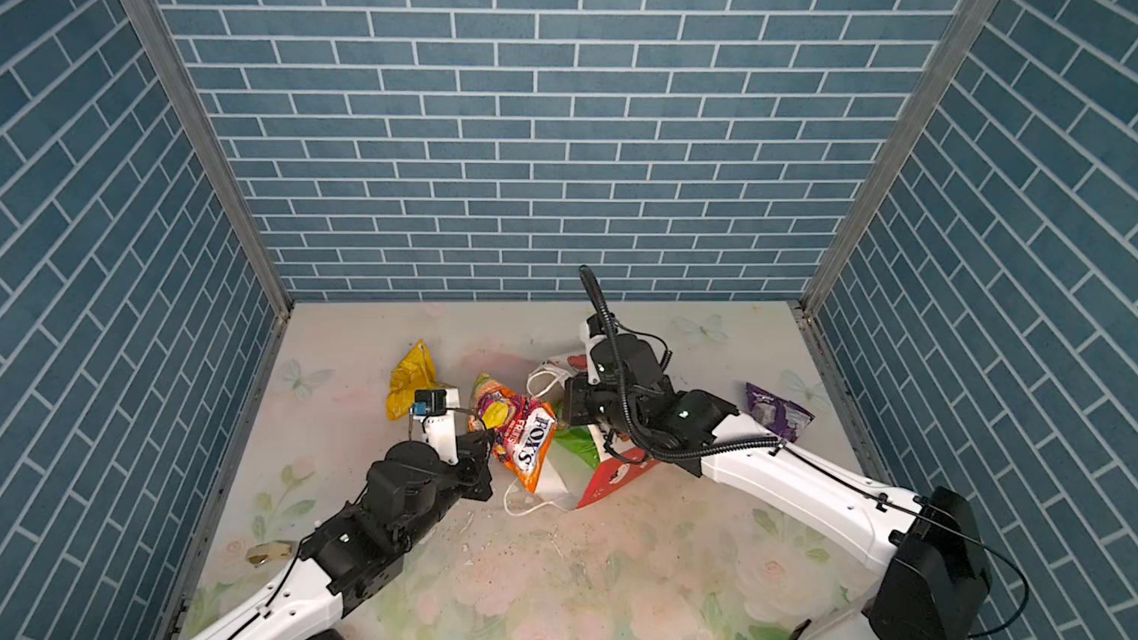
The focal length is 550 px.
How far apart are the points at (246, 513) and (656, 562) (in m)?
0.681
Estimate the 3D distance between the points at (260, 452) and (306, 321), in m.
0.338
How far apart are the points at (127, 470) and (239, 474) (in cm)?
20.6
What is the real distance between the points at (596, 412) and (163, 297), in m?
0.699
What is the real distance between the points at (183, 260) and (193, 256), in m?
0.038
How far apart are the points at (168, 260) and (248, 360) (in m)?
0.304
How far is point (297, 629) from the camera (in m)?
0.504
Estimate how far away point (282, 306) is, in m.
1.269
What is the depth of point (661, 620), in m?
0.827
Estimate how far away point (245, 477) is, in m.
0.979
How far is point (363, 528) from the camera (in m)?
0.595
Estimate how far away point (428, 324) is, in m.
1.243
